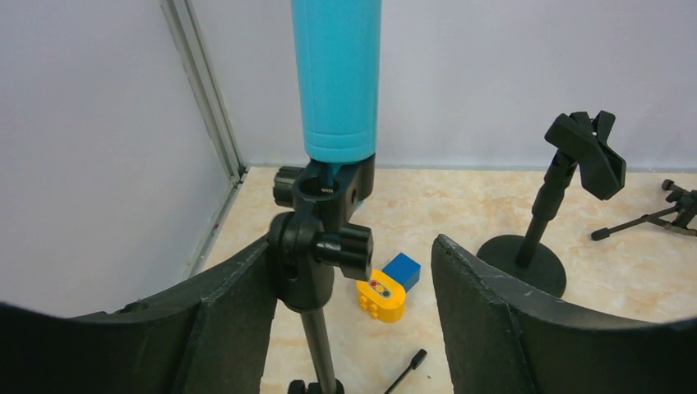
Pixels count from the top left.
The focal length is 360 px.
- How far ahead along the tool axis is the round-base stand at pixel (x=543, y=275) from the TCP? I need it in meters. A rough figure will do.
- About 0.13 meters.
- For the round-base stand at pixel (x=543, y=275), what's the left/right correction for the gripper? I need it in meters. A rough figure will do.
- Right by 0.23 meters.
